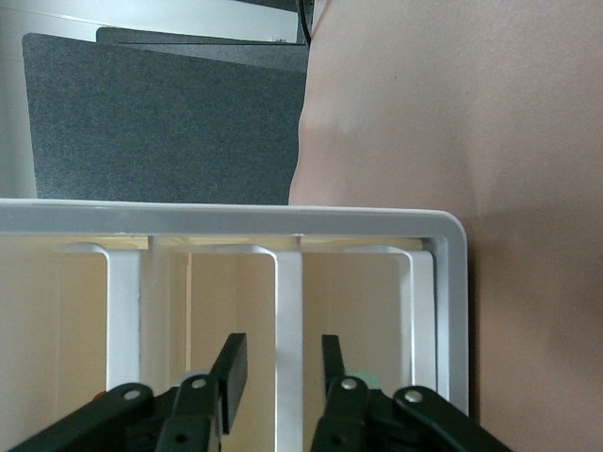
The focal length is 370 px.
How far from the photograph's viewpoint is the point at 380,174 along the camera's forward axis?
28.5cm

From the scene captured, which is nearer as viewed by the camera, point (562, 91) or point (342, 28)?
point (562, 91)

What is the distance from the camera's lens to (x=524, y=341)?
0.149 metres

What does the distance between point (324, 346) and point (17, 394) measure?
0.167 metres

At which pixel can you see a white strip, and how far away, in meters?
[288, 282], 0.160 meters

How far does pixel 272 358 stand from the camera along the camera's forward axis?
0.669ft

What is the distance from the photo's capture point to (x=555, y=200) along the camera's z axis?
0.449 ft

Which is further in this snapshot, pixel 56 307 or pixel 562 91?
pixel 56 307

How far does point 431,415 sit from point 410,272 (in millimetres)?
85

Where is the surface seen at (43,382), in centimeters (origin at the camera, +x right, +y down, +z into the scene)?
(-15.2, 8.9, 21.1)

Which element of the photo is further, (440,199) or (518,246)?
(440,199)

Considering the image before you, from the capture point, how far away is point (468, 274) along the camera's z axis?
0.183 m

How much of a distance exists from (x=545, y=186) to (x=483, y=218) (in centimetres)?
3.5

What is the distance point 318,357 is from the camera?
0.174 metres

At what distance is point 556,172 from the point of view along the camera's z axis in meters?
0.137

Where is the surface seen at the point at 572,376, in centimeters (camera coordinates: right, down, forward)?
(9.5, 5.2, 12.8)

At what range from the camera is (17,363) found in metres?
0.188

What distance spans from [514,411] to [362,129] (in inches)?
9.55
